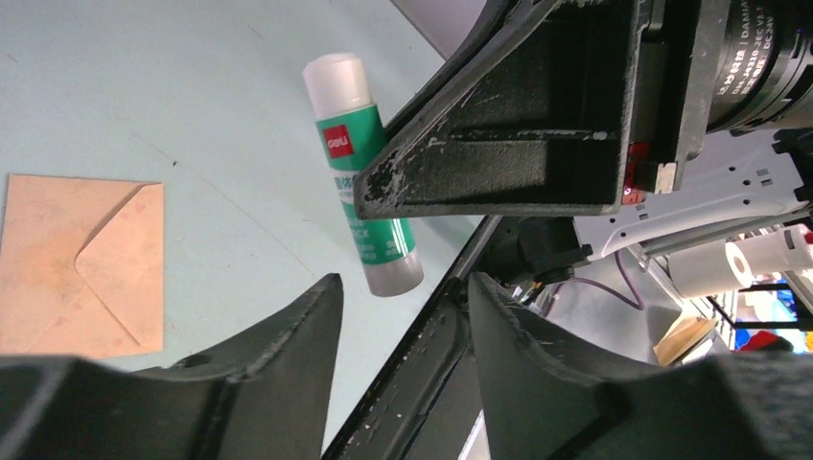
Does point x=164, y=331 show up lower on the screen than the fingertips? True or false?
true

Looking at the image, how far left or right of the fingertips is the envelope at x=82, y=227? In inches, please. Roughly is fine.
left 11 in

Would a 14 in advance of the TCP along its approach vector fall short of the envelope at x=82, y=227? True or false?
false

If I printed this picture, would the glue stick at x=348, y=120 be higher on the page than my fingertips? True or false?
true

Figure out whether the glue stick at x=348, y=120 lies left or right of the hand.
left

